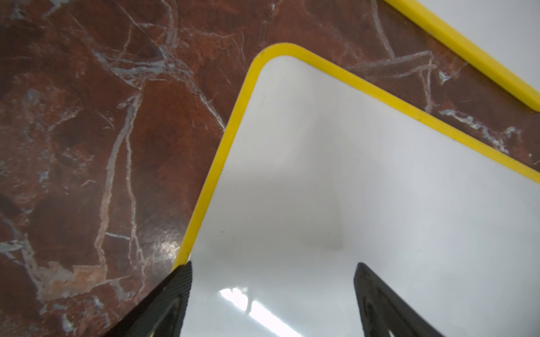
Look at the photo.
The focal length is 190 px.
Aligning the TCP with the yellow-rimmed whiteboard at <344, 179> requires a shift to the right.
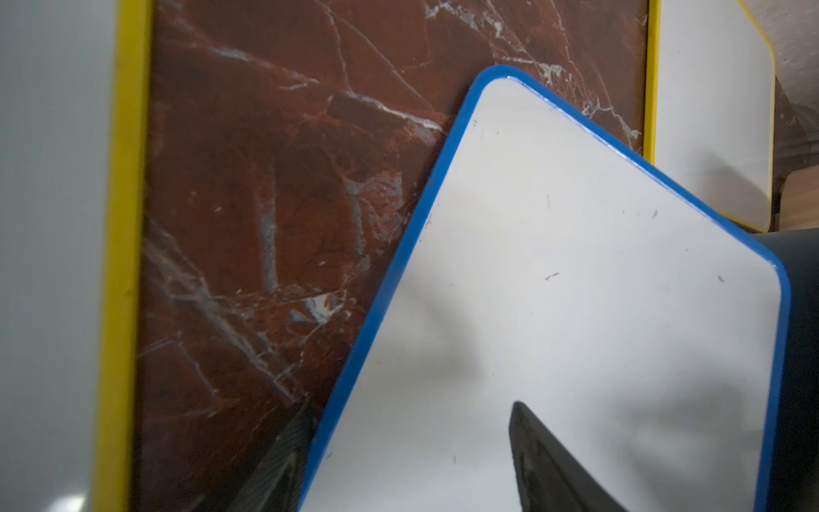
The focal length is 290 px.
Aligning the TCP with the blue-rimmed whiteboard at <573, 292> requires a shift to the right.
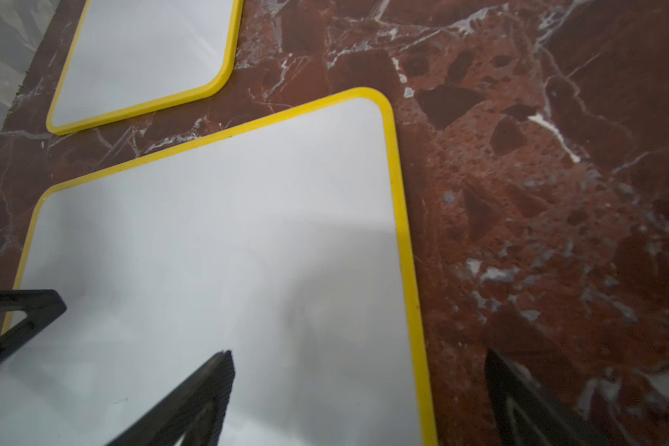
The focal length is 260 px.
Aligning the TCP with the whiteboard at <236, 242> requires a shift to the left.
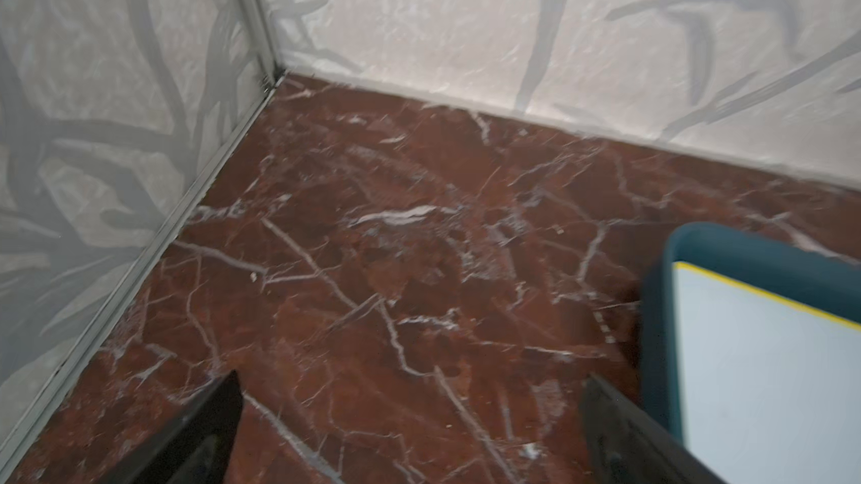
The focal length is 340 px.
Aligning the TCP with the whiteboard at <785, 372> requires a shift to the right.
